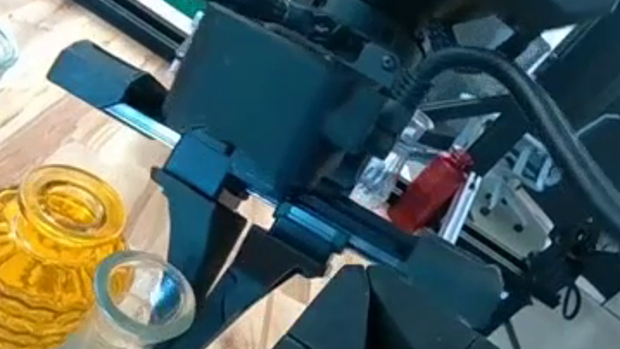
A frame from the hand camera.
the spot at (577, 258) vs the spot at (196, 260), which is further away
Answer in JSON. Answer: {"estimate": "spot at (577, 258)"}
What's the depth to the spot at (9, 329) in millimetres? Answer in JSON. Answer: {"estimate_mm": 236}
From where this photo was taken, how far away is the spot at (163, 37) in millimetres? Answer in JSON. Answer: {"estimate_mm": 744}
